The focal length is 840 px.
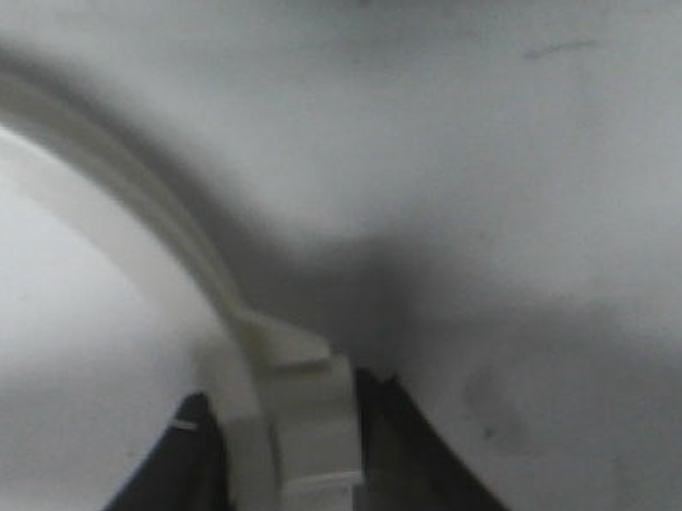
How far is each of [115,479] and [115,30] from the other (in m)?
0.067

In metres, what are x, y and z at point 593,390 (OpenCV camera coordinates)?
(0.037, 0.020, 0.130)

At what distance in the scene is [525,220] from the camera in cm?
12.1

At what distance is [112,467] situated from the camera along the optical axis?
0.127 m

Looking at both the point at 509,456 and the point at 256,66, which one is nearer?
the point at 256,66

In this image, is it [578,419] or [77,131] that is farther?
[578,419]

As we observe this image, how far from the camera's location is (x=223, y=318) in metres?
0.109

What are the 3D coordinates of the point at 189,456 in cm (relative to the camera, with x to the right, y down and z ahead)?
(-1.7, 2.2, 9.4)

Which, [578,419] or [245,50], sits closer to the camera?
[245,50]

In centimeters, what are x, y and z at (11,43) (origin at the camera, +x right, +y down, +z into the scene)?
(-4.3, -2.7, 10.6)

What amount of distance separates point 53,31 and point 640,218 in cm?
8.4

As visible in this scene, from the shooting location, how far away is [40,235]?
114 millimetres

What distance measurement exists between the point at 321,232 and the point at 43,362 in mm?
45

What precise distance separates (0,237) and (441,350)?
0.065 metres

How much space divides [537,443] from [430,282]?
0.031 meters

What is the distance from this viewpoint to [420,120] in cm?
11.5

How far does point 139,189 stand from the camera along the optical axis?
10.7 centimetres

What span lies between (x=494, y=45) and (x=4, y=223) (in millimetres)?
70

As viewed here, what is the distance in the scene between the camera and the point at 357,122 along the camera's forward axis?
11.4 cm

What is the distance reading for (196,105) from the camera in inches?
4.41

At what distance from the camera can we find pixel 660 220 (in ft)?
0.401
